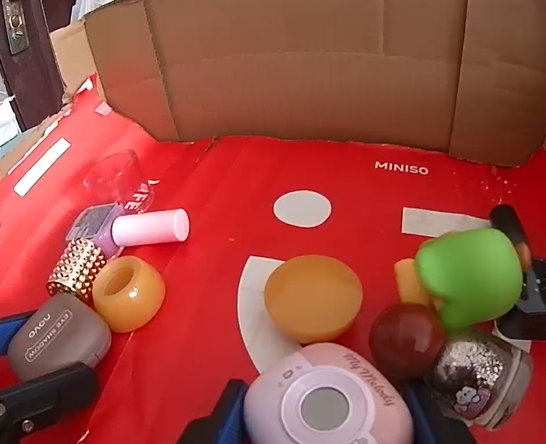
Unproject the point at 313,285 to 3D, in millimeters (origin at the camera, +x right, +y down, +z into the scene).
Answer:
(15, 24, 134)

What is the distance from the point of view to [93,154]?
0.257 meters

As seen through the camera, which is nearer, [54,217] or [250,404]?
[250,404]

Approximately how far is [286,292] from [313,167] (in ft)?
0.385

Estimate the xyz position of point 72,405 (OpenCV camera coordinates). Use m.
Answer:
(-0.083, 0.066, 0.111)

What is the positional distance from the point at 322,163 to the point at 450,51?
11.2 centimetres

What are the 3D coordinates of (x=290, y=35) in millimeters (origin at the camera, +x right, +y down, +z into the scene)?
(7, -124, 212)

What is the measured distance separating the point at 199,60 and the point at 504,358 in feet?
0.843

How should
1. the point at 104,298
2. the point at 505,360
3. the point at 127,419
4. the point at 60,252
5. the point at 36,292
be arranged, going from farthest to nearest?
the point at 60,252 > the point at 36,292 > the point at 104,298 > the point at 127,419 > the point at 505,360

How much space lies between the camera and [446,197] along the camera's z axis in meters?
0.196

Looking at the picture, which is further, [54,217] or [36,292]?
[54,217]

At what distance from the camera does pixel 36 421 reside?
94 millimetres

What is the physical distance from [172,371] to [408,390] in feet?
0.304

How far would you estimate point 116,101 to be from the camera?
0.926 ft

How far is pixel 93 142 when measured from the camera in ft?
0.858

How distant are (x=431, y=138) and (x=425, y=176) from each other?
32mm

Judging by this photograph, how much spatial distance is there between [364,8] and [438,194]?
0.125 metres

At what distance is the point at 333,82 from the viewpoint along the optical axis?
0.734 feet

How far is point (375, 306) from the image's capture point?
14.4cm

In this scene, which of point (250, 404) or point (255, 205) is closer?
point (250, 404)

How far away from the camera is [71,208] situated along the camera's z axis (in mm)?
225

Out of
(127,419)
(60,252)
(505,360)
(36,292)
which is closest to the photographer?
(505,360)

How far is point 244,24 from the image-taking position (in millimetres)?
214
